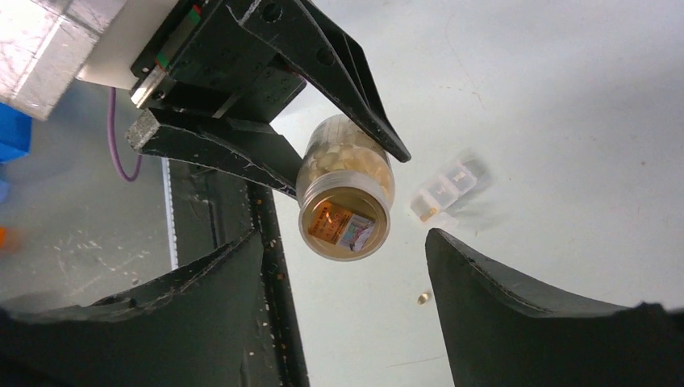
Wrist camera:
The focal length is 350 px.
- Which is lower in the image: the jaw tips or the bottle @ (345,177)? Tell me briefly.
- The jaw tips are lower in the image.
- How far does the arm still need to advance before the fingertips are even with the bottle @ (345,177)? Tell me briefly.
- Along the gripper's pointing direction, the bottle @ (345,177) lies ahead of the fingertips by 20 millimetres.
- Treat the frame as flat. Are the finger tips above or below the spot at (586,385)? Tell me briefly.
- The finger tips appear above the spot at (586,385) in the frame.
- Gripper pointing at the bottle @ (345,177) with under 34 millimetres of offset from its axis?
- Yes.
